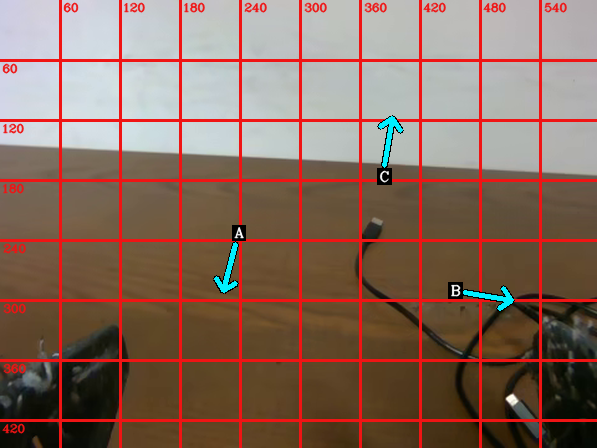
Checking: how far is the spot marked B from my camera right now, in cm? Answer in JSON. {"estimate_cm": 34.1}
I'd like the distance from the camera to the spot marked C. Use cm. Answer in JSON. {"estimate_cm": 55.8}
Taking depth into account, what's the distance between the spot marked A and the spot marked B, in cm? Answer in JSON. {"estimate_cm": 25.7}
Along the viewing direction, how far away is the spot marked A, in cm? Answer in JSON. {"estimate_cm": 37.5}
